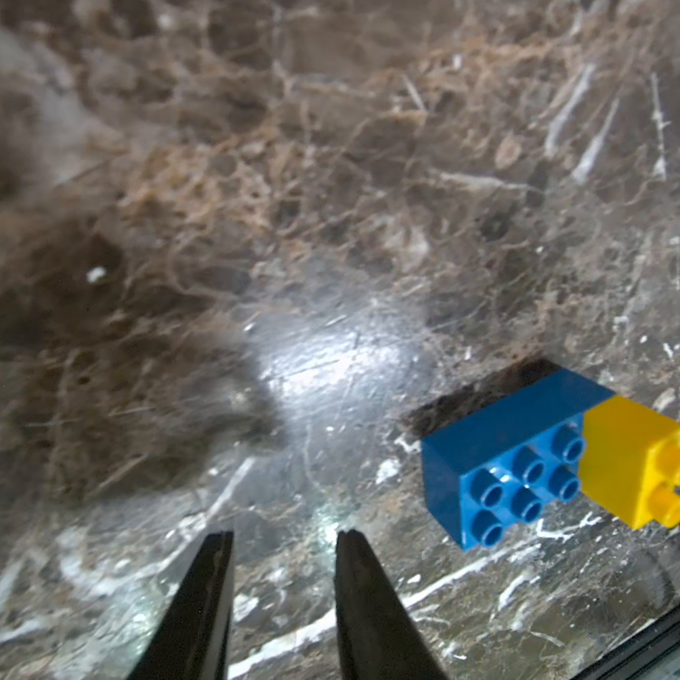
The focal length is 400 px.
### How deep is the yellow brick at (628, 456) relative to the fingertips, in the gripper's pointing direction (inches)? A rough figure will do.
About 1 in.

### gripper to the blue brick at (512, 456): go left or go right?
Right.

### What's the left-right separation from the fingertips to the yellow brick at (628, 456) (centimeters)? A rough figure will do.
Right 10 cm.

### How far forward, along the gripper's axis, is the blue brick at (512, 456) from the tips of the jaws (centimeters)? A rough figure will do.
About 3 cm.

